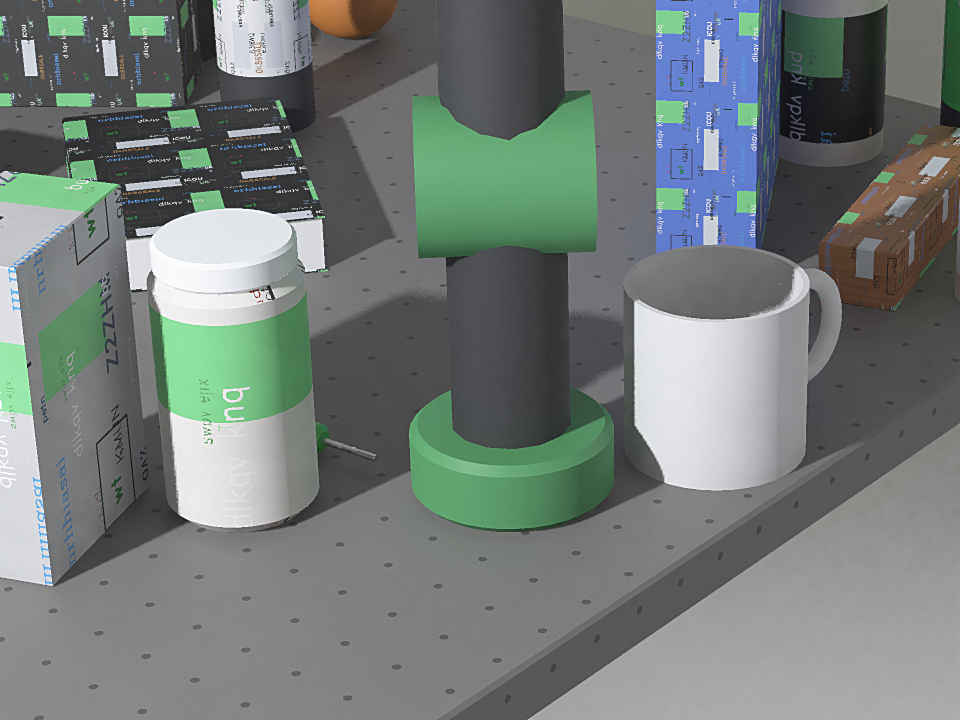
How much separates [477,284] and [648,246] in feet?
1.10

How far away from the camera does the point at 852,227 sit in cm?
147.7

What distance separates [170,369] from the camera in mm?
1236

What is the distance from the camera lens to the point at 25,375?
118.2cm

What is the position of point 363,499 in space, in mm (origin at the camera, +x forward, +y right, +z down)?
(1293, -55, 66)

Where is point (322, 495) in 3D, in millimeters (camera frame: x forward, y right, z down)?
(1298, -75, 65)

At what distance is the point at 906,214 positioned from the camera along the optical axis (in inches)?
58.70

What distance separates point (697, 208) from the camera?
148.3 cm

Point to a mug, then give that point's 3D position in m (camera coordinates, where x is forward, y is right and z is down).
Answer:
[721, 371], at (1.262, 0.112, 0.005)

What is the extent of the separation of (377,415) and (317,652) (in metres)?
0.22

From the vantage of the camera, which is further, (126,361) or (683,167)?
(683,167)

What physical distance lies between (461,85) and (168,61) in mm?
599

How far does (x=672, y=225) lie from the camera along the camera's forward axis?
1.49 meters

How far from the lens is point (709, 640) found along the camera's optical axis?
2.60 metres

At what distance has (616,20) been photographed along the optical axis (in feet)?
13.82

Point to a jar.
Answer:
(233, 369)

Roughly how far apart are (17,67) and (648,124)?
1.350 feet

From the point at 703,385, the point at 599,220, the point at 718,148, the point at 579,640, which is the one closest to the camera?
the point at 579,640

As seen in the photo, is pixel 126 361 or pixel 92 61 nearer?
pixel 126 361
